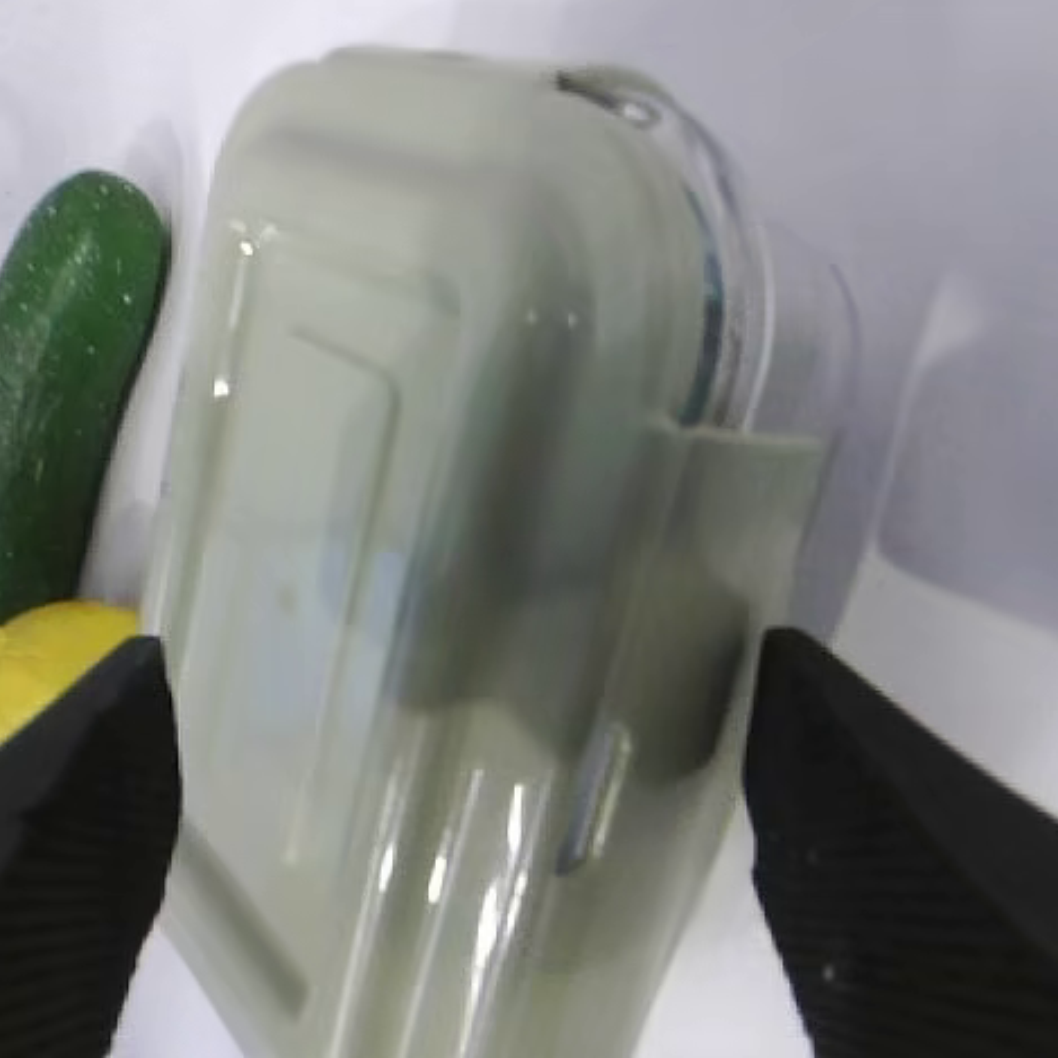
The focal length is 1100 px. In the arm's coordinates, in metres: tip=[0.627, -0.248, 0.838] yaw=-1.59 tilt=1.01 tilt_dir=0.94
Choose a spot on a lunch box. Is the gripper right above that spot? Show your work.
Lunch box: at (461, 429)
Spot straight below the gripper: (454, 707)
Error right in the picture ≈ 0.007 m
Error up in the picture ≈ 0.030 m
Picture right, in the arm's axes = (cos(yaw), sin(yaw)) = (cos(-1.59), sin(-1.59)) = (-0.019, -1.000)
Picture up, in the arm's axes = (-sin(yaw), cos(yaw)) = (1.000, -0.019)
Move = error right * picture right + error up * picture up = 0.007 * (-0.019, -1.000) + 0.030 * (1.000, -0.019) = (0.030, -0.008) m
New position = tip + move = (0.627, -0.248) + (0.030, -0.008) = (0.657, -0.256) m
Length of the move = sqrt(0.030^2 + (-0.008)^2) = 0.031 m
Lined up (within 0.02 m)? 0.031 >= 0.02, so no
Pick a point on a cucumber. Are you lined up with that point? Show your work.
Cucumber: at (57, 395)
Spot straight below the gripper: (454, 707)
Error right in the picture ≈ -0.213 m
Error up in the picture ≈ 0.064 m
Picture right, in the arm's axes = (cos(yaw), sin(yaw)) = (cos(-1.59), sin(-1.59)) = (-0.019, -1.000)
Picture up, in the arm's axes = (-sin(yaw), cos(yaw)) = (1.000, -0.019)
Move = error right * picture right + error up * picture up = -0.213 * (-0.019, -1.000) + 0.064 * (1.000, -0.019) = (0.068, 0.212) m
New position = tip + move = (0.627, -0.248) + (0.068, 0.212) = (0.695, -0.036) m
Length of the move = sqrt(0.068^2 + 0.212^2) = 0.223 m
Lined up (within 0.02 m)? 0.223 >= 0.02, so no
